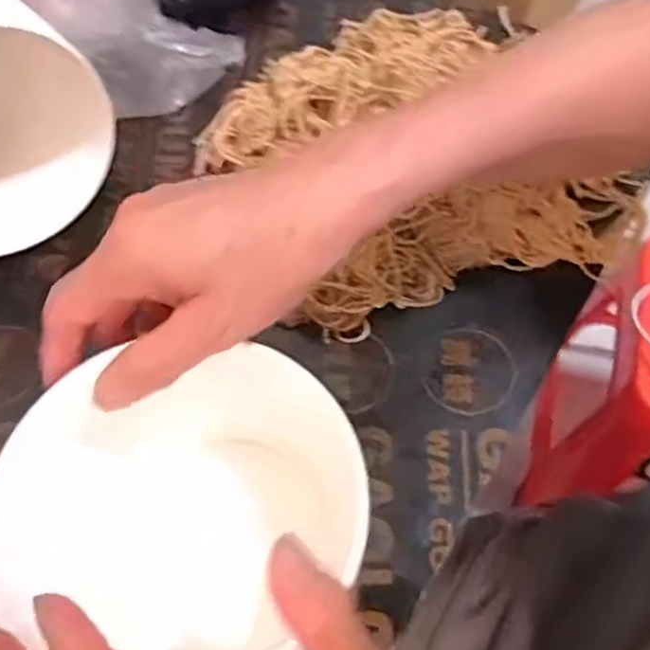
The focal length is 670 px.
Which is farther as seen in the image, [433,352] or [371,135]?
[433,352]

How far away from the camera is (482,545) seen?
595mm

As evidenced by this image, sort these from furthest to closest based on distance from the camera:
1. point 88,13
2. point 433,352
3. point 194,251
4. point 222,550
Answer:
point 88,13, point 433,352, point 222,550, point 194,251

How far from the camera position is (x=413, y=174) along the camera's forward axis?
29.6 centimetres

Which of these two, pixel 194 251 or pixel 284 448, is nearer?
pixel 194 251

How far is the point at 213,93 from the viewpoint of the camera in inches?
22.73

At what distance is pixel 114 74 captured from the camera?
529mm

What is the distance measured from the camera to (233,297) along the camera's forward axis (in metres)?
0.289

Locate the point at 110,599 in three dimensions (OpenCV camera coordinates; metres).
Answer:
(-0.121, 0.155, 0.373)

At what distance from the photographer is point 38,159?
55.2 cm

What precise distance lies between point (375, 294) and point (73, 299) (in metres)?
0.197

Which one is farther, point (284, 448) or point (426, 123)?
point (284, 448)

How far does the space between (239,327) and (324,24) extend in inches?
16.74

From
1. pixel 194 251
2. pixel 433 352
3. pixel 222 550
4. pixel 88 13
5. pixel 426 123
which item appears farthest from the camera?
pixel 88 13

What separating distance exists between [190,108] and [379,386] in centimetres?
29.5

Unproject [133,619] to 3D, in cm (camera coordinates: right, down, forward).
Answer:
(-10.8, 16.7, 37.2)

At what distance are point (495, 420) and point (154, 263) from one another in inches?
10.30

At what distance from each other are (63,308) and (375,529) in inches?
8.82

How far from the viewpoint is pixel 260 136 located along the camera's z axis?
1.664 feet

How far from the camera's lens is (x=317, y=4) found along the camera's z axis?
61.8cm

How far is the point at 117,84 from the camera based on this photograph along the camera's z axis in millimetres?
539

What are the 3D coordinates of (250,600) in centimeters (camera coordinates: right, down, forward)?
(-4.4, 16.6, 39.6)

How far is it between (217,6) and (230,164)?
0.193 meters
